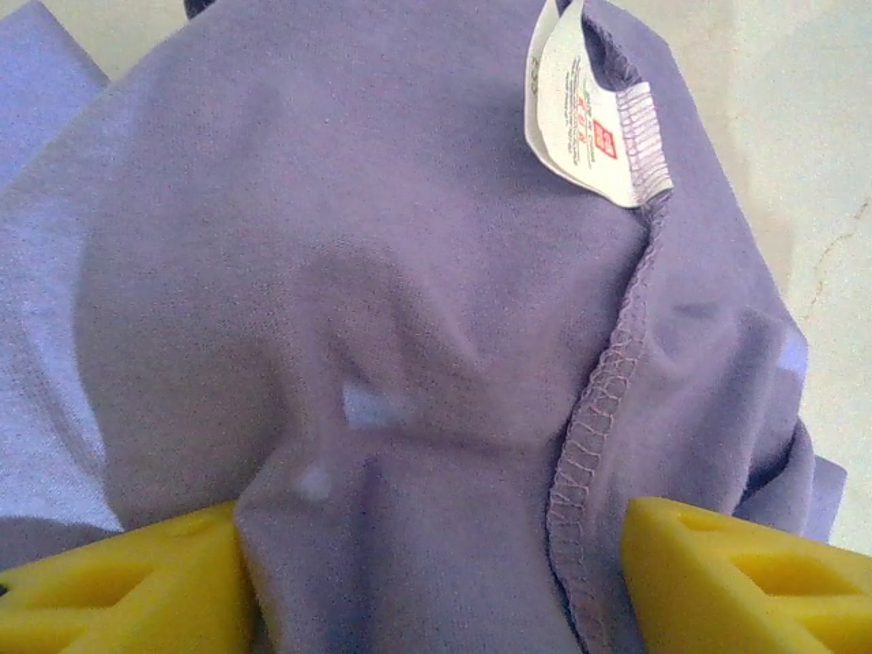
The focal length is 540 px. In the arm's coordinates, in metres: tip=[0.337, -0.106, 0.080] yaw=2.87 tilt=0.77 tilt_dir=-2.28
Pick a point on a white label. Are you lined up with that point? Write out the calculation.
White label: pixel (586, 115)
Where the gripper would land if lowered straight down: (445, 525)
Error right in the image ~ 0.021 m
Error up in the image ~ 0.073 m
Image right, in the arm's axes = (cos(yaw), sin(yaw)) = (cos(2.87), sin(2.87)) = (-0.963, 0.268)
Image up, in the arm's axes = (-sin(yaw), cos(yaw)) = (-0.268, -0.963)
Move = error right * image right + error up * image up = 0.021 * (-0.963, 0.268) + 0.073 * (-0.268, -0.963) = (-0.040, -0.065) m
New position = tip + move = (0.337, -0.106) + (-0.040, -0.065) = (0.297, -0.171) m
Distance to move = sqrt((-0.040)**2 + (-0.065)**2) = 0.076 m
Lined up (within 0.02 m)? 0.076 >= 0.02, so no
